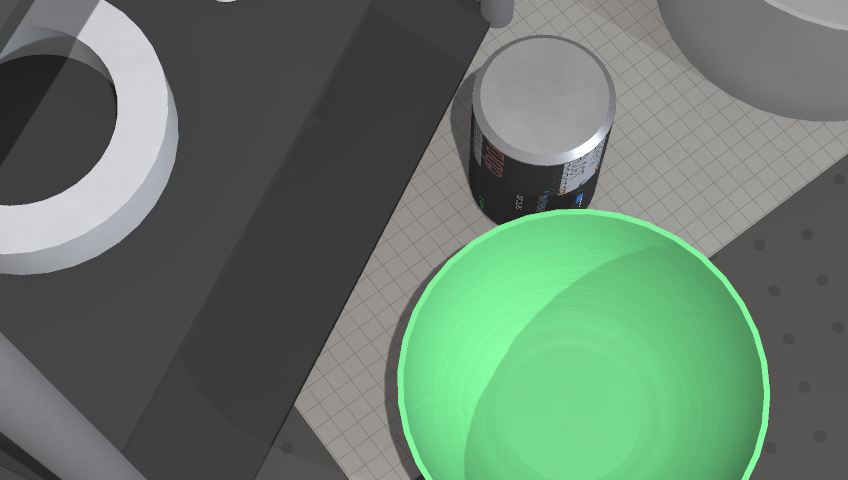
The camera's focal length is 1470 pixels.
<question>Pick the nearer of the can near (539, 127) and the surface at (48, 407).</question>
<answer>It's the surface at (48, 407).</answer>
<question>Could you estimate how far the bowl near (582, 358) is from the camera?</question>
<answer>The depth is 811 millimetres.</answer>
<question>Tell me the distance from the viewpoint to the surface at (166, 398).</question>
<answer>Looks like 804 millimetres.</answer>
<question>Say the depth of the surface at (676, 28).</question>
<answer>The depth is 868 millimetres.</answer>
